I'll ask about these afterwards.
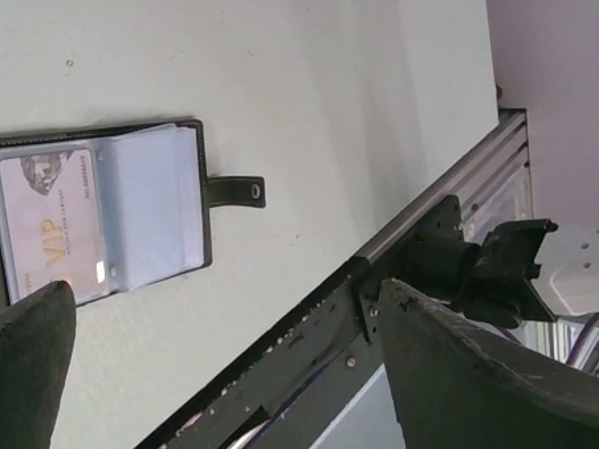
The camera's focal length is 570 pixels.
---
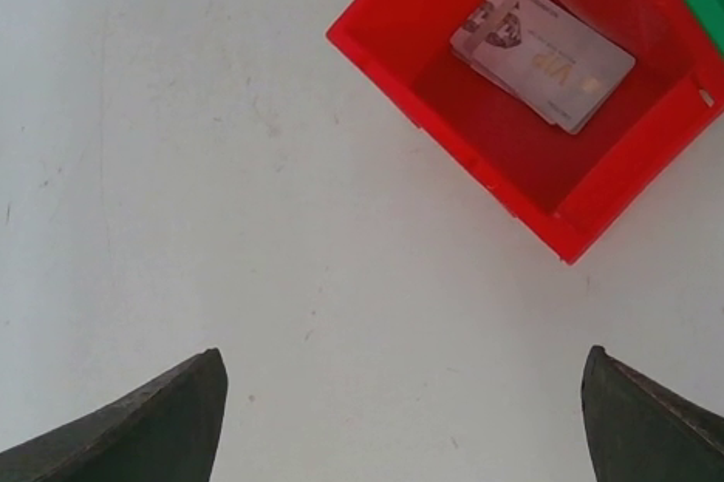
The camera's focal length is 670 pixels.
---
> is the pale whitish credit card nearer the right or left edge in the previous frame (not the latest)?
Left
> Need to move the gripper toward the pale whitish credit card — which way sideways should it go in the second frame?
Right
